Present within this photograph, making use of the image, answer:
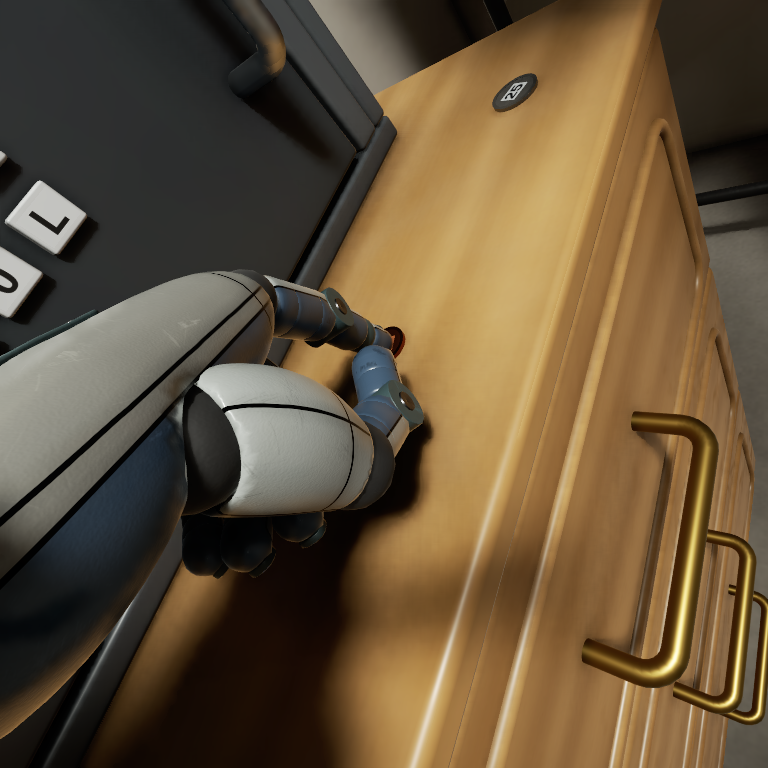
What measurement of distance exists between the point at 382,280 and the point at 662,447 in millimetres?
194

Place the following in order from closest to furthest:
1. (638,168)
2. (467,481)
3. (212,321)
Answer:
(212,321) → (467,481) → (638,168)

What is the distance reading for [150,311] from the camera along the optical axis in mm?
88

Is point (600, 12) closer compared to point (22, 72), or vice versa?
point (22, 72)

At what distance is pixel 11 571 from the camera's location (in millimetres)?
50

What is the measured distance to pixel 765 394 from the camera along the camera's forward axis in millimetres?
762

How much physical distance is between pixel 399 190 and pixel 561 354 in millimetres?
154

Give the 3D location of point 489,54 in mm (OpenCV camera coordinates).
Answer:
(64, -199, 294)

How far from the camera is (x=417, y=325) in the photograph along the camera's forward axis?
207 mm

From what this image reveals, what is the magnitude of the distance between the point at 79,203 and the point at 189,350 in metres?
0.144

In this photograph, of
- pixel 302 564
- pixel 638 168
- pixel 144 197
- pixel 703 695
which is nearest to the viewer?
pixel 302 564

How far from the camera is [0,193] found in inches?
6.60

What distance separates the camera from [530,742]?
0.567 ft

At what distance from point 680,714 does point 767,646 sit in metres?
0.181

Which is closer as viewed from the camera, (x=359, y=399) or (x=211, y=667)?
(x=359, y=399)

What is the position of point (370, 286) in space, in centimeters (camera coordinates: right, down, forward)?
(-0.7, -4.9, 24.4)

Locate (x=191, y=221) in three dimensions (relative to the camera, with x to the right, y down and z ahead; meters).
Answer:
(-0.086, -0.072, 0.217)

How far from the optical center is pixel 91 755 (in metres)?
0.193

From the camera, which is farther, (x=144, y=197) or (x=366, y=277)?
(x=366, y=277)

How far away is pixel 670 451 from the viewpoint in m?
0.292

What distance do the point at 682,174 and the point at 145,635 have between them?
0.381 m

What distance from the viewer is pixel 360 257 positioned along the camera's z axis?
0.264m

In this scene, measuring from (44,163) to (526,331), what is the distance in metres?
0.184
